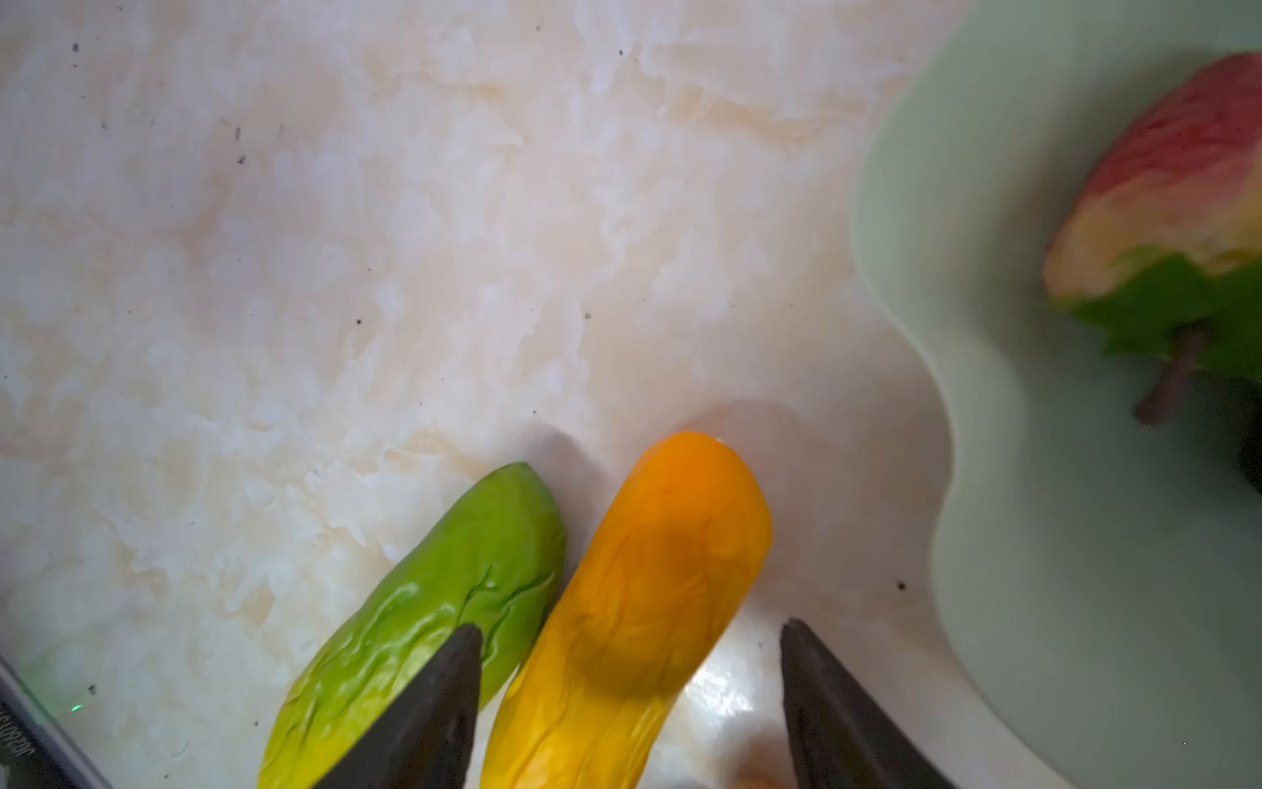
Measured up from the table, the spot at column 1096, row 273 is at 0.036 meters.
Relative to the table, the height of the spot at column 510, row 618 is 0.030 meters.
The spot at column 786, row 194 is 0.000 meters above the table.
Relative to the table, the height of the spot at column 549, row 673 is 0.036 meters.
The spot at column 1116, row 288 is 0.038 meters above the table.
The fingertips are 0.054 meters off the table.
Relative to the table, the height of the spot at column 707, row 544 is 0.037 meters.
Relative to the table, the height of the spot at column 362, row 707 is 0.045 meters.
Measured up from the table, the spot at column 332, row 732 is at 0.046 meters.
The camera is 0.147 meters above the table.
